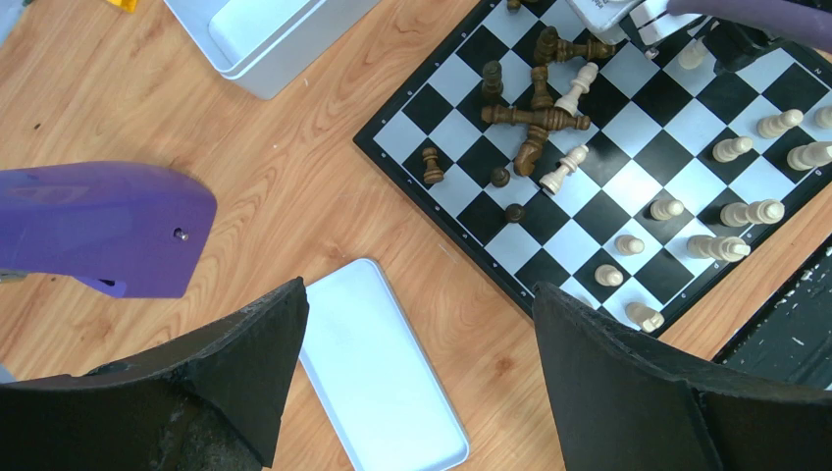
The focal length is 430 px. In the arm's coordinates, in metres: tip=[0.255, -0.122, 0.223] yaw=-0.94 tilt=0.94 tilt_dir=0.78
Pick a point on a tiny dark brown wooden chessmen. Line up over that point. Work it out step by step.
Tiny dark brown wooden chessmen: at (435, 176)
Spot straight below the gripper: (470, 268)
Error right in the picture ≈ -0.026 m
Error up in the picture ≈ 0.073 m
Picture right, in the arm's axes = (cos(yaw), sin(yaw)) = (cos(-0.94), sin(-0.94)) = (0.590, -0.808)
Picture up, in the arm's axes = (-sin(yaw), cos(yaw)) = (0.808, 0.590)
Move = error right × picture right + error up × picture up = -0.026 × (0.590, -0.808) + 0.073 × (0.808, 0.590) = (0.044, 0.064) m
Goal = tip + move = (0.255, -0.122) + (0.044, 0.064) = (0.299, -0.058) m
Distance to move = √(0.044² + 0.064²) = 0.078 m
Lined up before moving (within 0.02 m)? 0.078 ≥ 0.02, so no
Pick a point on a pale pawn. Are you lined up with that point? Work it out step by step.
Pale pawn: at (552, 179)
Spot straight below the gripper: (470, 268)
Error right in the picture ≈ 0.064 m
Error up in the picture ≈ 0.069 m
Picture right, in the arm's axes = (cos(yaw), sin(yaw)) = (cos(-0.94), sin(-0.94)) = (0.590, -0.808)
Picture up, in the arm's axes = (-sin(yaw), cos(yaw)) = (0.808, 0.590)
Move = error right × picture right + error up × picture up = 0.064 × (0.590, -0.808) + 0.069 × (0.808, 0.590) = (0.094, -0.011) m
Goal = tip + move = (0.255, -0.122) + (0.094, -0.011) = (0.349, -0.133) m
Distance to move = √(0.094² + (-0.011)²) = 0.095 m
Lined up (within 0.02 m)? 0.095 ≥ 0.02, so no
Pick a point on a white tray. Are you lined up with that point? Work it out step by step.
White tray: at (383, 397)
Spot straight below the gripper: (470, 268)
Error right in the picture ≈ -0.074 m
Error up in the picture ≈ -0.113 m
Picture right, in the arm's axes = (cos(yaw), sin(yaw)) = (cos(-0.94), sin(-0.94)) = (0.590, -0.808)
Picture up, in the arm's axes = (-sin(yaw), cos(yaw)) = (0.808, 0.590)
Move = error right × picture right + error up × picture up = -0.074 × (0.590, -0.808) + (-0.113) × (0.808, 0.590) = (-0.135, -0.007) m
Goal = tip + move = (0.255, -0.122) + (-0.135, -0.007) = (0.120, -0.129) m
Distance to move = √((-0.135)² + (-0.007)²) = 0.135 m
Lined up (within 0.02 m)? 0.135 ≥ 0.02, so no
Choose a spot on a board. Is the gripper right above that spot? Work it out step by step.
Board: at (662, 108)
Spot straight below the gripper: (470, 268)
Error right in the picture ≈ 0.145 m
Error up in the picture ≈ 0.124 m
Picture right, in the arm's axes = (cos(yaw), sin(yaw)) = (cos(-0.94), sin(-0.94)) = (0.590, -0.808)
Picture up, in the arm's axes = (-sin(yaw), cos(yaw)) = (0.808, 0.590)
Move = error right × picture right + error up × picture up = 0.145 × (0.590, -0.808) + 0.124 × (0.808, 0.590) = (0.186, -0.044) m
Goal = tip + move = (0.255, -0.122) + (0.186, -0.044) = (0.441, -0.166) m
Distance to move = √(0.186² + (-0.044)²) = 0.191 m
Lined up (within 0.02 m)? 0.191 ≥ 0.02, so no
